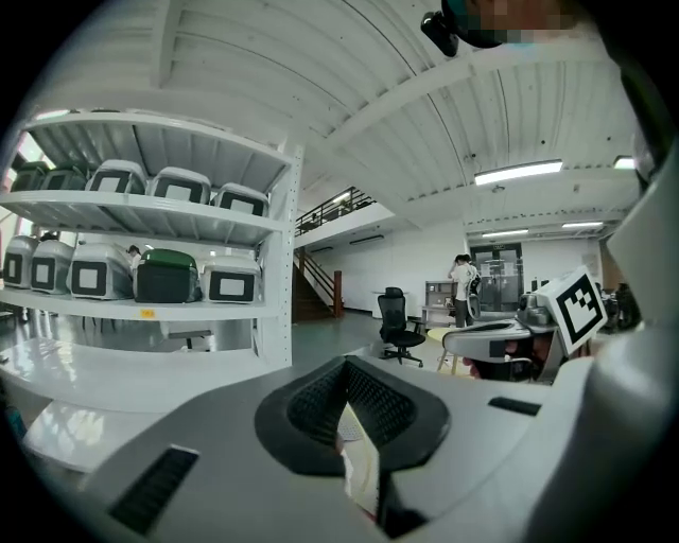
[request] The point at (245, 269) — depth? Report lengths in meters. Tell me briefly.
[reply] The point at (245, 269) lies at roughly 0.760 m from the camera.
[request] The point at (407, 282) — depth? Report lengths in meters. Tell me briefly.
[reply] The point at (407, 282) lies at roughly 4.219 m from the camera.
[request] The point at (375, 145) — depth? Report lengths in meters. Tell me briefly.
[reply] The point at (375, 145) lies at roughly 1.720 m from the camera.
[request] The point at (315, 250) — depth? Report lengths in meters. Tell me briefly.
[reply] The point at (315, 250) lies at roughly 6.929 m from the camera.
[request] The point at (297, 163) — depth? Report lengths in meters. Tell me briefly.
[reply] The point at (297, 163) lies at roughly 0.831 m from the camera.
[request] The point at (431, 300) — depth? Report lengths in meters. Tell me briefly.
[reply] The point at (431, 300) lies at roughly 3.701 m from the camera.
